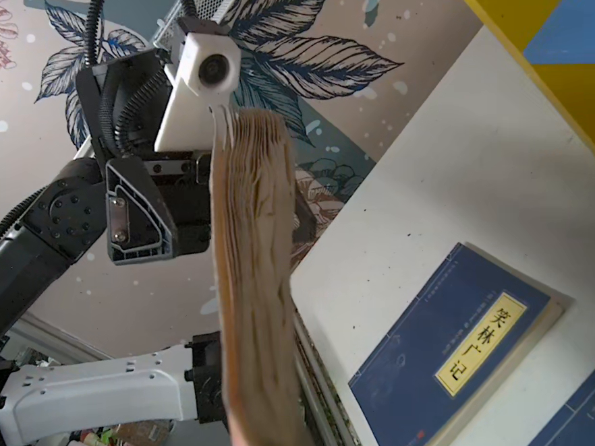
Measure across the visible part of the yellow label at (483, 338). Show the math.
Actual span ≈ 9.1 cm
Opposite edges: (444, 387), (515, 299)
Span in the image = √((515 − 444)² + (387 − 299)²) = 113 px
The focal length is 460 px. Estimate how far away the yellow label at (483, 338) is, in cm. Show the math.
Distance from the camera = focal length × actual span / span in the image = 460 × 9.1 / 113 = 37.0 cm
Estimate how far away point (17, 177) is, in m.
0.710
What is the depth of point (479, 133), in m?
0.555
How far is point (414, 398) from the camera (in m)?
0.411
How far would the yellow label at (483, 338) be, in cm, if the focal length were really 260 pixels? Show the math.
Distance from the camera = focal length × actual span / span in the image = 260 × 9.1 / 113 = 20.9 cm
